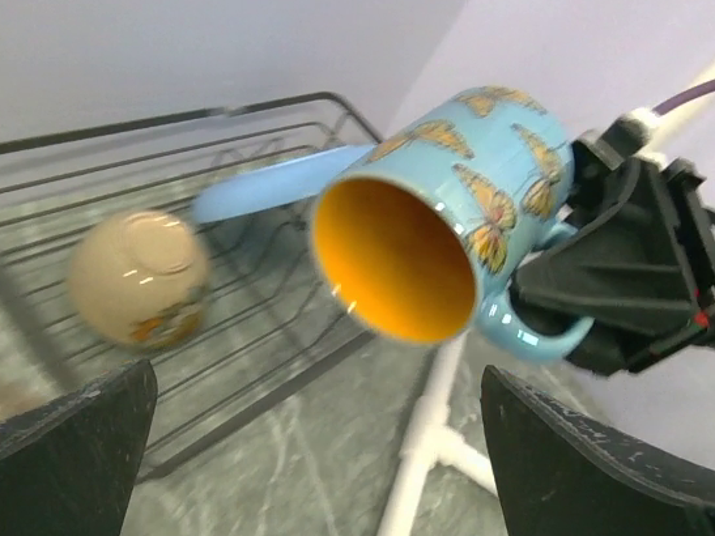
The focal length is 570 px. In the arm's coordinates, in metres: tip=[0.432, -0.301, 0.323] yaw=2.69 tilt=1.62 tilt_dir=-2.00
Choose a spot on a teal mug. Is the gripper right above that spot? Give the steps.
Teal mug: pixel (396, 249)
Spot straight below the gripper: below the picture
Offset right in the picture ~ 0.056 m
Offset up in the picture ~ 0.120 m
Picture right, in the arm's axes = (cos(yaw), sin(yaw)) = (cos(2.69), sin(2.69)) = (-0.900, 0.436)
Picture up, in the arm's axes = (-sin(yaw), cos(yaw)) = (-0.436, -0.900)
Move = offset right * picture right + offset up * picture up = 0.056 * (-0.900, 0.436) + 0.120 * (-0.436, -0.900) = (-0.103, -0.084) m
New position = tip + move = (0.432, -0.301) + (-0.103, -0.084) = (0.329, -0.385) m
Length of the move = sqrt((-0.103)**2 + (-0.084)**2) = 0.133 m
Lined up (within 0.02 m)? 0.133 >= 0.02, so no
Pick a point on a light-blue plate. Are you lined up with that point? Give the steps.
Light-blue plate: pixel (281, 183)
Spot straight below the gripper: below the picture
Offset right in the picture ~ 0.024 m
Offset up in the picture ~ 0.283 m
Picture right, in the arm's axes = (cos(yaw), sin(yaw)) = (cos(2.69), sin(2.69)) = (-0.900, 0.436)
Picture up, in the arm's axes = (-sin(yaw), cos(yaw)) = (-0.436, -0.900)
Move = offset right * picture right + offset up * picture up = 0.024 * (-0.900, 0.436) + 0.283 * (-0.436, -0.900) = (-0.145, -0.244) m
New position = tip + move = (0.432, -0.301) + (-0.145, -0.244) = (0.287, -0.545) m
Length of the move = sqrt((-0.145)**2 + (-0.244)**2) = 0.284 m
Lined up (within 0.02 m)? 0.284 >= 0.02, so no
